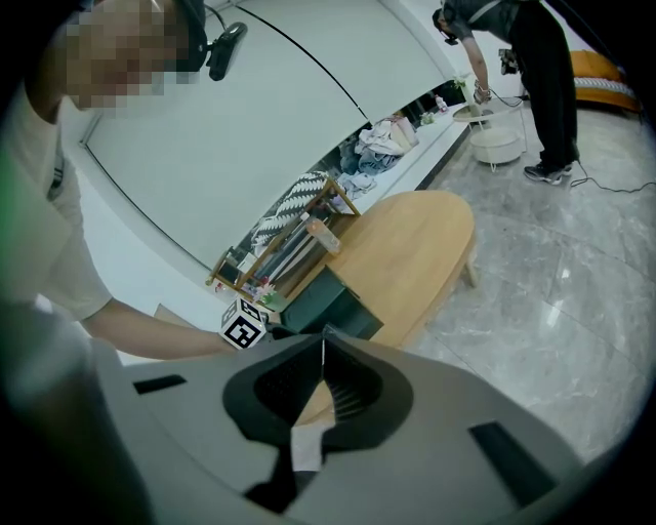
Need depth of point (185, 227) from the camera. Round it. 87 cm.
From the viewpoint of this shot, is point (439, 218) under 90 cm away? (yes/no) Yes.
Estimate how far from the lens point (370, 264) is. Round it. 50 cm.
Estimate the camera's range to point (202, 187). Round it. 83 cm.
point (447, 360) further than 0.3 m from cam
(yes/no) Yes.
